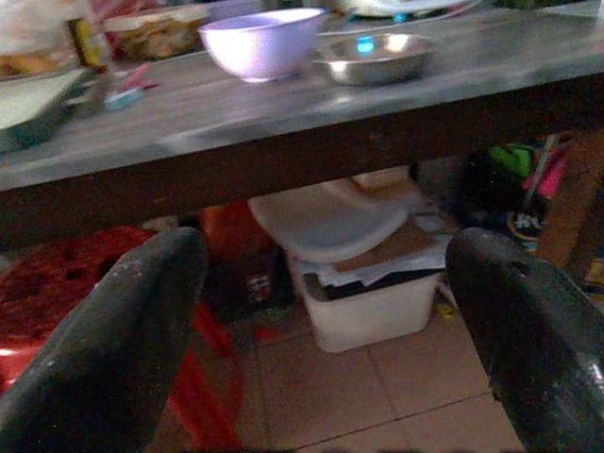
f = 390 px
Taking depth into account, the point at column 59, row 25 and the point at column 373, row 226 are 0.675 m apart.
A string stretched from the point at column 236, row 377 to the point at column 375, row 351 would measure 0.343 m.
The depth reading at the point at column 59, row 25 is 0.605 m.
